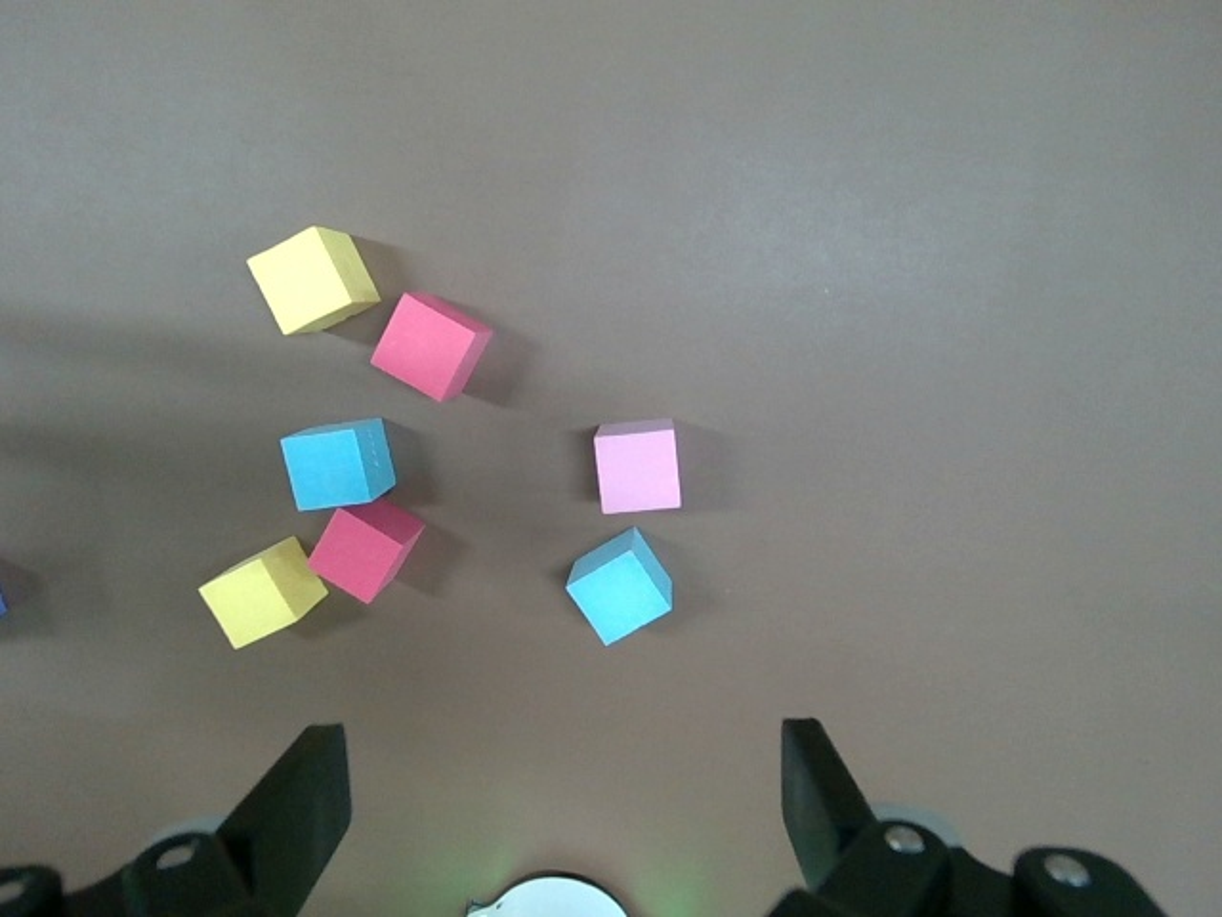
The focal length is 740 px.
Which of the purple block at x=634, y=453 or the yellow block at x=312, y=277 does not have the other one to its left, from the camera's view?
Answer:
the yellow block
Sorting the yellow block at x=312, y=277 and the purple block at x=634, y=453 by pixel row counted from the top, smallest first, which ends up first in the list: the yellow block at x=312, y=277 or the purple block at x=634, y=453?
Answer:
the yellow block
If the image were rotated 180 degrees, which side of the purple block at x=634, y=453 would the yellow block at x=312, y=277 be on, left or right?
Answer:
right
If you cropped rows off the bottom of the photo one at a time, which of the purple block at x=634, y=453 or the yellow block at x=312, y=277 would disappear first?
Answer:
the purple block
